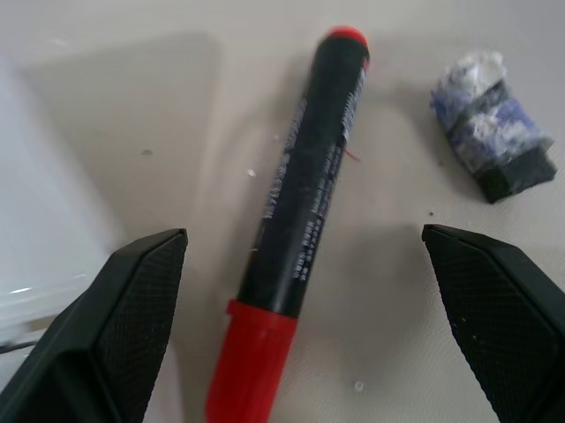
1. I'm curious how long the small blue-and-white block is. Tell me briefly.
Around 42 mm, longest side.
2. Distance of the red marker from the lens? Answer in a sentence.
The camera is 96 mm from the red marker.
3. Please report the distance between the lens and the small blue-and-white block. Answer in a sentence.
The camera is 98 mm from the small blue-and-white block.
